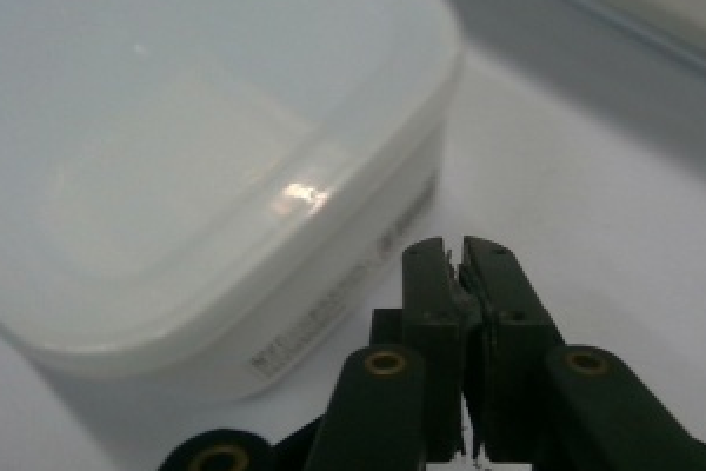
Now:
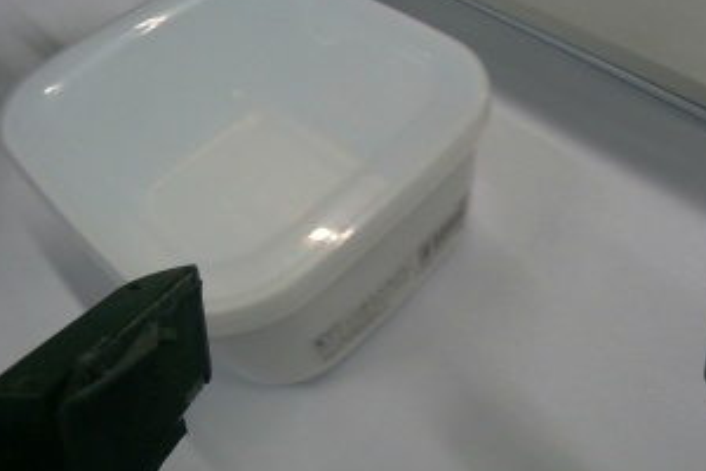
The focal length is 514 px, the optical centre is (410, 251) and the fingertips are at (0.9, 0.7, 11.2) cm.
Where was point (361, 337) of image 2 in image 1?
[312, 345]
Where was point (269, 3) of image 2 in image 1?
out of view
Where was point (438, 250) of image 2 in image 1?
[403, 238]
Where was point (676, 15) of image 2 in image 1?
out of view
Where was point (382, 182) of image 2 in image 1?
[339, 152]
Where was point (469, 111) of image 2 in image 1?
[438, 68]
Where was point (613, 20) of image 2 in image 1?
out of view
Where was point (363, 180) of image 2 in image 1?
[315, 150]
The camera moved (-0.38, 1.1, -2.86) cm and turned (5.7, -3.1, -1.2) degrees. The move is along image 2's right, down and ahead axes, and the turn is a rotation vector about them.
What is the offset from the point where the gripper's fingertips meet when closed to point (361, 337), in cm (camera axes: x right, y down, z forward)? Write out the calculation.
In image 1: (312, 345)
Lens distortion: small
Corrected for the turn = (312, 345) rotated by (-5.7, 3.1, 1.2) degrees = (336, 396)
Shift in y = 396 - 337 = 59 px
Pixels from centre = 396 - 251 = 145 px
Depth = (focal length * move down - pixels from centre * move ahead) / shift = (514 * 1.1 - 145 * (-2.86)) / 59 = (565.4 - (-414.7)) / 59 = 980.1 / 59 = 16.6 cm
Right of the camera = (x - centre x) * depth / focal length = (361 - 410) * 16.6 / 514 = -1.6 cm
Down from the camera = (y - centre y) * depth / focal length = (337 - 251) * 16.6 / 514 = 2.8 cm
From the fingertips = (right, down, depth) - fingertips = (-1.6, 2.8, 16.6) - (0.9, 0.7, 11.2) = (-2.5, 2.1, 5.4) cm
Between the fingers? no
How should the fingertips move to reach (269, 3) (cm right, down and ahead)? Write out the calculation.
In image 1: out of view, so can't triangulate
Depth ~ 17.1 cm
Right of the camera = (x - centre x) * depth / focal length = (269 - 410) * 17.1 / 514 = -4.7 cm
Down from the camera = (y - centre y) * depth / focal length = (3 - 251) * 17.1 / 514 = -8.3 cm
From the fingertips = (right, down, depth) - fingertips = (-4.7, -8.3, 17.1) - (0.9, 0.7, 11.2) = (-5.6, -9.0, 5.9) cm
Between the fingers? no
